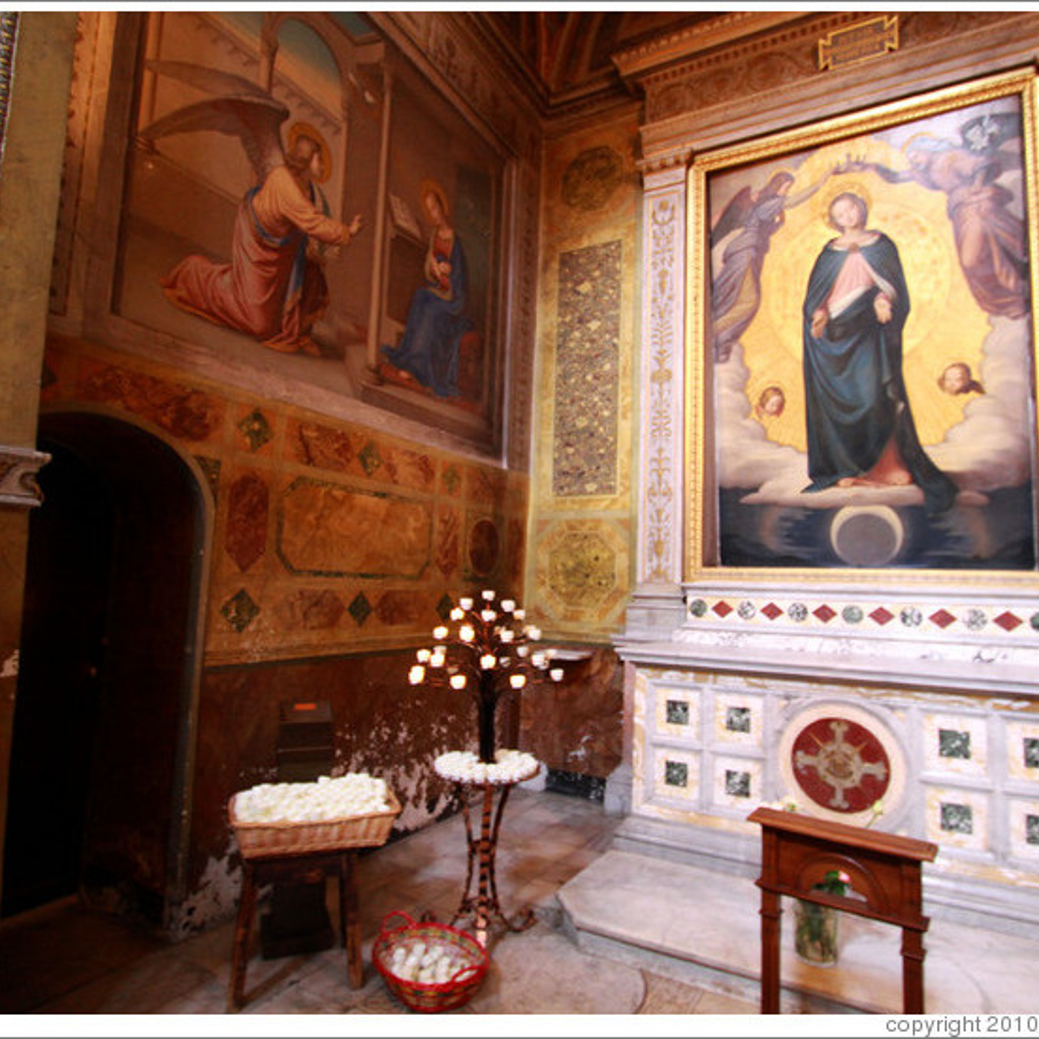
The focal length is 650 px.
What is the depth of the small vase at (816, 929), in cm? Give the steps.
Opposite edges: (815, 903), (815, 965)
Real size ~ 29.0 cm
Apparent size = 965 - 903 = 62 px
Depth = focal length * real size / apparent size = 650 * 29.0 / 62 = 304.0 cm
